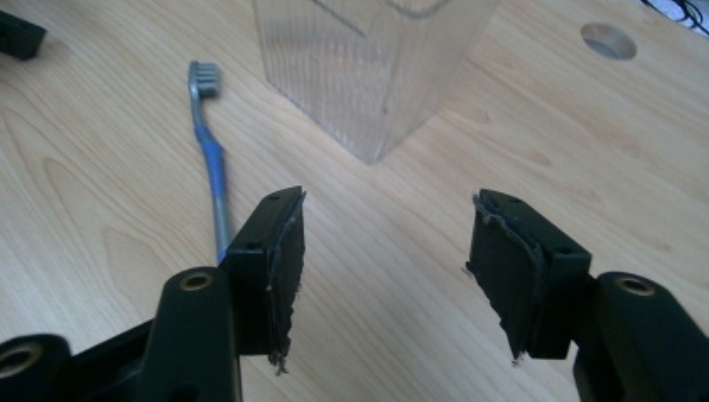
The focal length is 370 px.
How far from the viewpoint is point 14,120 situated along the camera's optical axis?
211 millimetres

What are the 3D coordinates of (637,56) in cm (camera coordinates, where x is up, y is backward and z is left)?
(12.4, -31.5, -24.3)

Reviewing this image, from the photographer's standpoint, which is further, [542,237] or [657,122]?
[657,122]

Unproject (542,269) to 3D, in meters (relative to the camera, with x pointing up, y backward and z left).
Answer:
(-0.013, -0.071, -0.036)

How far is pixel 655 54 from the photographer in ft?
1.05

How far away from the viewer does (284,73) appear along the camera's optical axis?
0.733ft

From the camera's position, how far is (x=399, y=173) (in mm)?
228

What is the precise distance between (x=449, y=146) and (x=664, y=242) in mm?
145

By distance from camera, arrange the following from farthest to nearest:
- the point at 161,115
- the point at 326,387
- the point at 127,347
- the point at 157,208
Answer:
1. the point at 161,115
2. the point at 157,208
3. the point at 326,387
4. the point at 127,347

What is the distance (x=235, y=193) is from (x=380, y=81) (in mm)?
102

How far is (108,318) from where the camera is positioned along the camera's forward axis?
0.17 meters

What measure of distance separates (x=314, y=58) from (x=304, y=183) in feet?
0.23

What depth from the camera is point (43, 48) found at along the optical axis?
240mm

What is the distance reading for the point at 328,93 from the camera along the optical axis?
20.4 centimetres

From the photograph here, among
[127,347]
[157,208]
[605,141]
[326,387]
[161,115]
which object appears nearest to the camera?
[127,347]

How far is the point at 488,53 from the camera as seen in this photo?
0.29 meters

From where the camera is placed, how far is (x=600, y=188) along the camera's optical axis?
24.3cm

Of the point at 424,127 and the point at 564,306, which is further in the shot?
the point at 424,127

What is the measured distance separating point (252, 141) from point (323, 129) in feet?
0.15

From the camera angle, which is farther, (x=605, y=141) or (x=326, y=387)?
(x=605, y=141)

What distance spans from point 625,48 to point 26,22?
0.45 m

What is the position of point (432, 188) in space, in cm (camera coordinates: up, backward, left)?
(0.8, -22.6, -4.8)
